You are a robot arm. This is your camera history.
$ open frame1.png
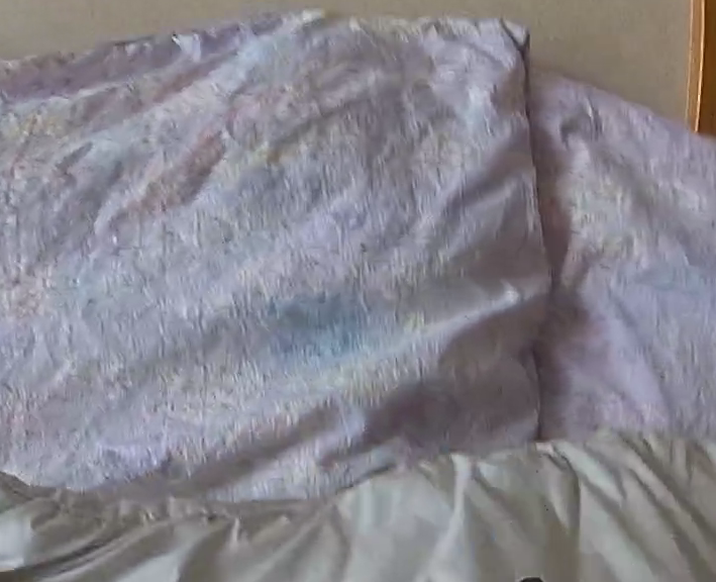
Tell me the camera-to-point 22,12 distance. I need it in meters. 0.396 meters
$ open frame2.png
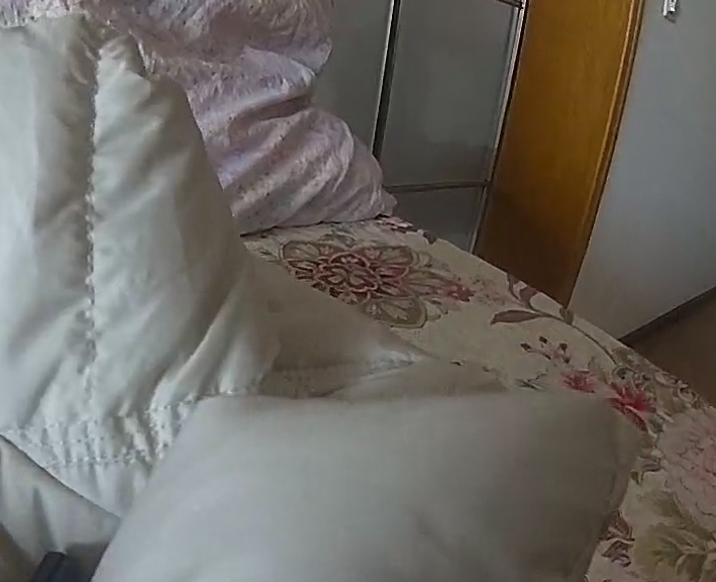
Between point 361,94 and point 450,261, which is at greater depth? Point 361,94
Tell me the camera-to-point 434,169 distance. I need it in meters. 1.505 meters
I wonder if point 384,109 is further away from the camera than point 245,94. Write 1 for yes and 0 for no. 1
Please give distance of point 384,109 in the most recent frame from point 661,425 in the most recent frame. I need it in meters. 1.055 meters
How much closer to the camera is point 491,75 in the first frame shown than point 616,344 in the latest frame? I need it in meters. 0.086 meters
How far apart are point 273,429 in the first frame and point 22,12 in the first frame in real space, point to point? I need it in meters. 0.373 meters
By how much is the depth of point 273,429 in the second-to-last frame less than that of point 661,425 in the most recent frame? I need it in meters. 0.083 meters
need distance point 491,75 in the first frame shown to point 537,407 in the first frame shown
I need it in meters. 0.218 meters
